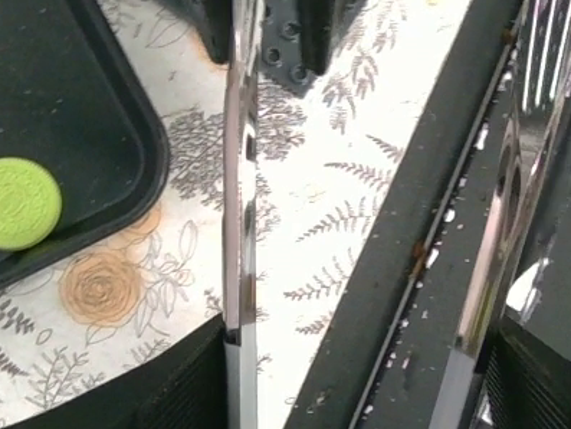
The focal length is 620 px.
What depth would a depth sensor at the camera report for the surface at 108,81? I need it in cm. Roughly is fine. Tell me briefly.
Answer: The range from the camera to the surface at 108,81 is 33 cm.
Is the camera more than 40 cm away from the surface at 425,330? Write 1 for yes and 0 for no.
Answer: 0
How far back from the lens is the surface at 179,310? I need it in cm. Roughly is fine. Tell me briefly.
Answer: The surface at 179,310 sits 33 cm from the camera.
